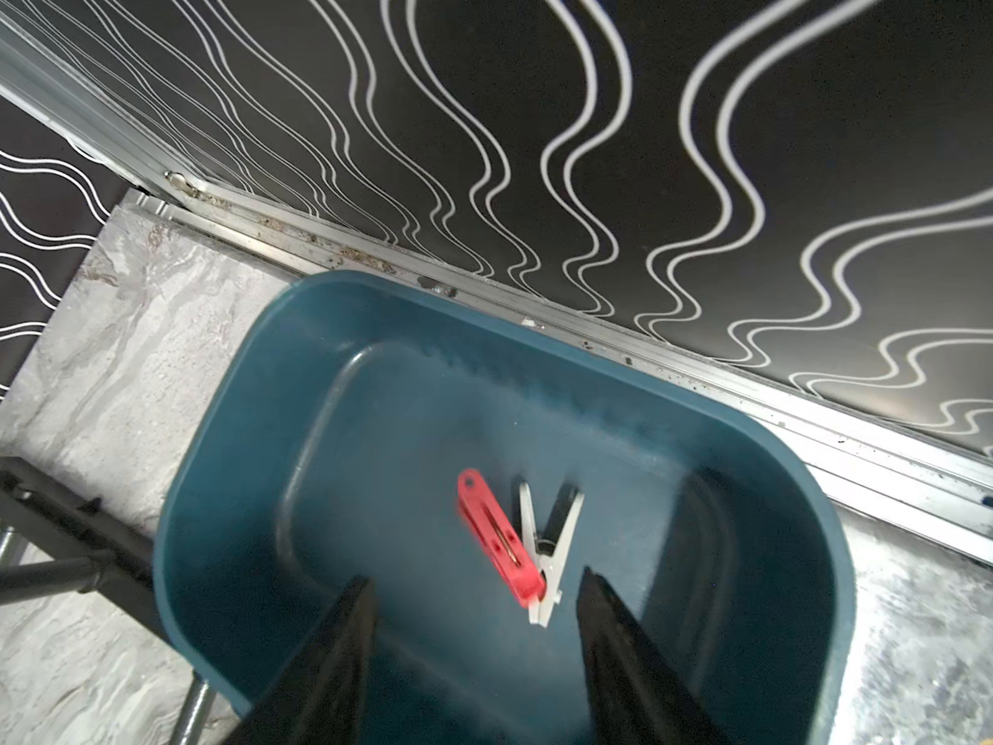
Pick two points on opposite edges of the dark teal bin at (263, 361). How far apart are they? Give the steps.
Real size ≈ 26.1 cm
Edges: (180, 465), (853, 626)
Size in pixels = √((853 − 180)² + (626 − 465)²) = 692 px
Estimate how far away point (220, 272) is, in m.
0.307
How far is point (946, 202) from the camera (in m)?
0.086
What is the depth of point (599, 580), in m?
0.107
